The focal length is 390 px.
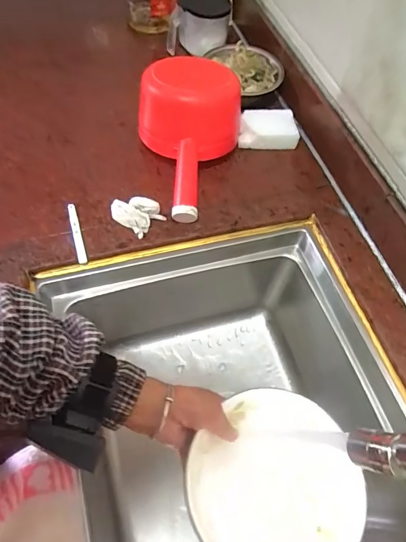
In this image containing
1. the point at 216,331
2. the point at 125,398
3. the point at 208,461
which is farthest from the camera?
the point at 216,331

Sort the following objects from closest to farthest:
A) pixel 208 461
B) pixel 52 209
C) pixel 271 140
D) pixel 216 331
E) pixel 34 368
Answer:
pixel 34 368 < pixel 208 461 < pixel 52 209 < pixel 271 140 < pixel 216 331

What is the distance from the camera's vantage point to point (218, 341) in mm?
737

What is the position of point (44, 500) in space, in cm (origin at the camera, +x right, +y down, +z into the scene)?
(-15.4, 22.3, 37.9)

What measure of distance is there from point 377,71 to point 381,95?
0.033 m

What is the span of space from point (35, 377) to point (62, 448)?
0.252ft

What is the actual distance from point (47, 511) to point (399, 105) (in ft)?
1.886

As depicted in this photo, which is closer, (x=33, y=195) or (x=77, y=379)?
(x=77, y=379)

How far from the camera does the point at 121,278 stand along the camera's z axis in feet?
1.841

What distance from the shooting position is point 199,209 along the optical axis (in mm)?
598

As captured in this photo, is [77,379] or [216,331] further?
[216,331]

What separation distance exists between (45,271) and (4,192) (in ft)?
0.555

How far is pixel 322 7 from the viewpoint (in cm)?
114.2

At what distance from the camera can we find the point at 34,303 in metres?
0.356

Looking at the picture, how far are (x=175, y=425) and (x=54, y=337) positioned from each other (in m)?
0.153

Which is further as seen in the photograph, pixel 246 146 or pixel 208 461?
pixel 246 146

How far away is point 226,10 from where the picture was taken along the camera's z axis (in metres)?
0.753

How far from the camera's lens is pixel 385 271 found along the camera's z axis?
563 millimetres

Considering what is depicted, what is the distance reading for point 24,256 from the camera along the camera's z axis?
54.0 centimetres

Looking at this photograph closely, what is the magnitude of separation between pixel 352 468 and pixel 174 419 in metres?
0.191

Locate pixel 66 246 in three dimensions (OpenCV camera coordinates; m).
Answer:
(-0.192, -0.034, 0.548)

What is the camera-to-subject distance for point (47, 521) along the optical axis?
1.218ft

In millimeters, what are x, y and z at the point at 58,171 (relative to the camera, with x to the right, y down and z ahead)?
(-240, -165, 648)
